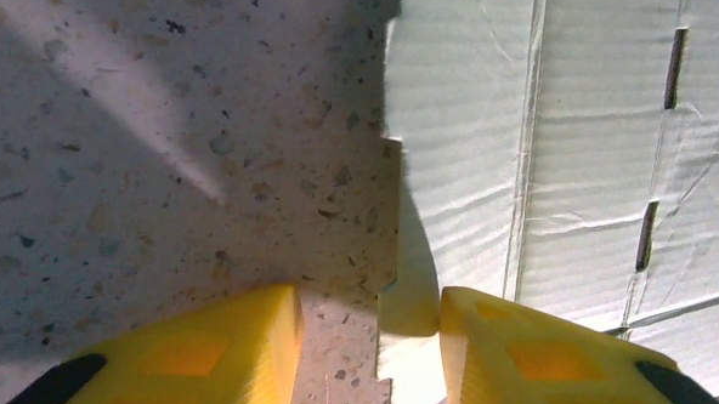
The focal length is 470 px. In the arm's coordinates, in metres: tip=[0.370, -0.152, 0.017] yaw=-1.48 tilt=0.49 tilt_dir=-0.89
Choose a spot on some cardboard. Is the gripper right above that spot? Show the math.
Cardboard: pixel (567, 84)
Going straight down, the gripper lands at: (355, 296)
Error right in the image ≈ 0.051 m
Error up in the image ≈ 0.043 m
Image right, in the arm's axes = (cos(yaw), sin(yaw)) = (cos(-1.48), sin(-1.48)) = (0.091, -0.996)
Image up, in the arm's axes = (-sin(yaw), cos(yaw)) = (0.996, 0.091)
Move = error right × image right + error up × image up = 0.051 × (0.091, -0.996) + 0.043 × (0.996, 0.091) = (0.047, -0.047) m
Goal = tip + move = (0.370, -0.152) + (0.047, -0.047) = (0.417, -0.199) m
Distance to move = √(0.047² + (-0.047)²) = 0.066 m
Lined up (within 0.02 m)? 0.066 ≥ 0.02, so no
